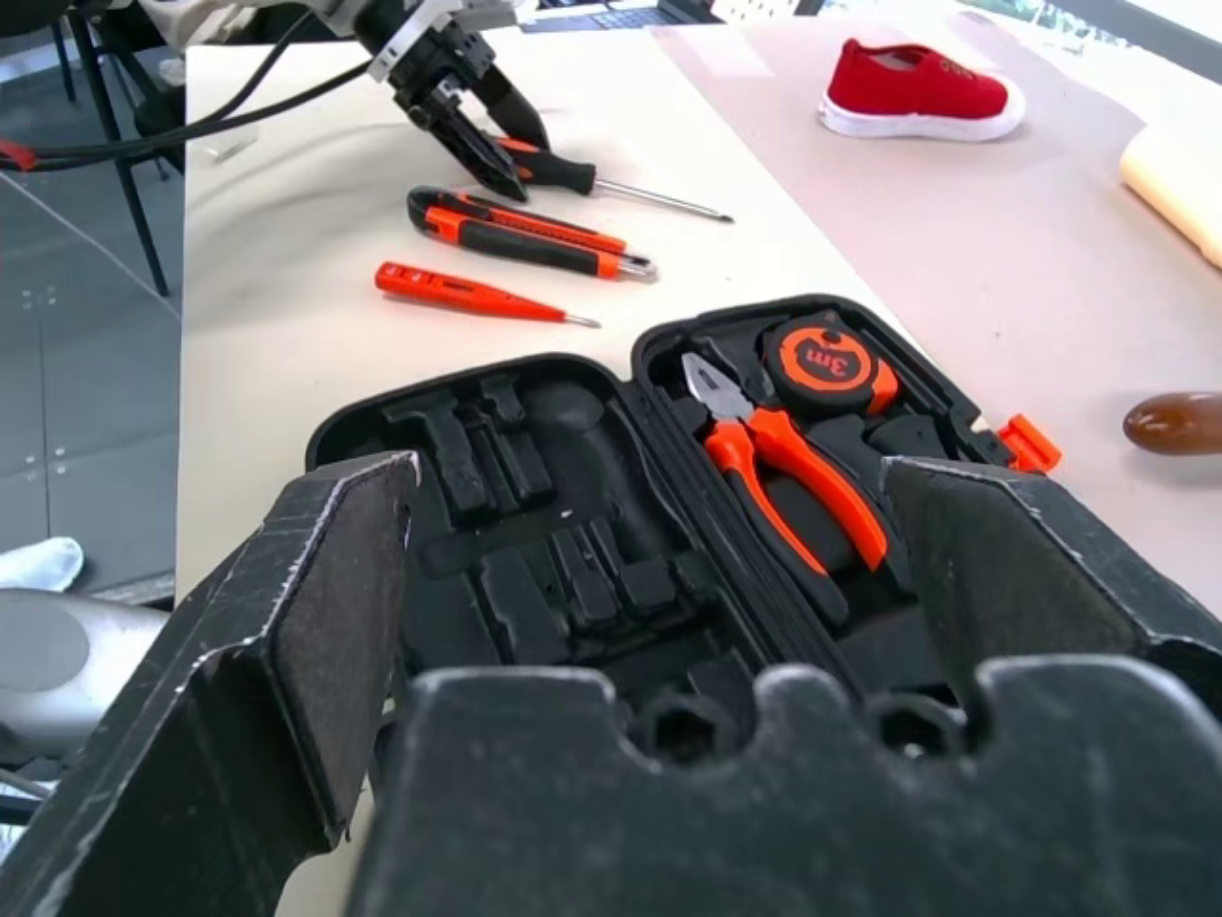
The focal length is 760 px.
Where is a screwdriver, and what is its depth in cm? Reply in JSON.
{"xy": [396, 277], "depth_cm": 40.8}
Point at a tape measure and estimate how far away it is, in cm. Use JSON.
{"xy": [821, 367], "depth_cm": 36.3}
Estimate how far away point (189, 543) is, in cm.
30.8
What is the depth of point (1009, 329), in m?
0.432
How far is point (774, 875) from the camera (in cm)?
4.1
